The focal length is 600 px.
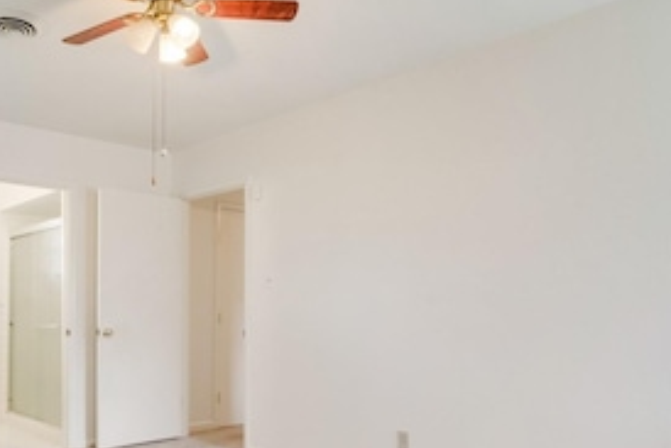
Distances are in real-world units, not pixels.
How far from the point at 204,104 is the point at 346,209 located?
119cm

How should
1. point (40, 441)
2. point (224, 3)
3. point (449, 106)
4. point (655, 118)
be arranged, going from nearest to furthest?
point (224, 3), point (655, 118), point (449, 106), point (40, 441)

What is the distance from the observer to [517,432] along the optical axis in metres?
3.25

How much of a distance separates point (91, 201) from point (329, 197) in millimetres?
1984

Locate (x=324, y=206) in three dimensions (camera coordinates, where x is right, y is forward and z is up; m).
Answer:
(-0.12, 4.17, 0.09)

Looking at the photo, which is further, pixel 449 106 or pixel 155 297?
pixel 155 297

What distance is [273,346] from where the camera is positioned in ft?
14.1

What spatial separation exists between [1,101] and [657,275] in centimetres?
378

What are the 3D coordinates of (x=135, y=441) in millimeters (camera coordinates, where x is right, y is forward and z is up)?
(-1598, 4429, -1758)

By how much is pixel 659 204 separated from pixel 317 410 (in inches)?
85.8

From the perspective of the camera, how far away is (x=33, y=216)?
5727 millimetres

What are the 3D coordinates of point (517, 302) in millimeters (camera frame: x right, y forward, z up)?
(863, 3345, -427)

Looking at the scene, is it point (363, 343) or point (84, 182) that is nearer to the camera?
point (363, 343)

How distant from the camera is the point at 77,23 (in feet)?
9.37

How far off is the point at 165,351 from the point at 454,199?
261 cm

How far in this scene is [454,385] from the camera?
3480 millimetres

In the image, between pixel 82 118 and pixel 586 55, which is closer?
pixel 586 55

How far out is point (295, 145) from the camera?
4.38 meters

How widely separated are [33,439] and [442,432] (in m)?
3.31

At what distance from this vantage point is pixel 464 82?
3.67 metres

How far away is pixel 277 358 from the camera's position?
14.0ft

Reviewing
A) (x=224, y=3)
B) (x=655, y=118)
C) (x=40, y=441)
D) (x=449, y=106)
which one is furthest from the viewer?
(x=40, y=441)

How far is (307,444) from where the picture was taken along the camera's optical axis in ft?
13.2
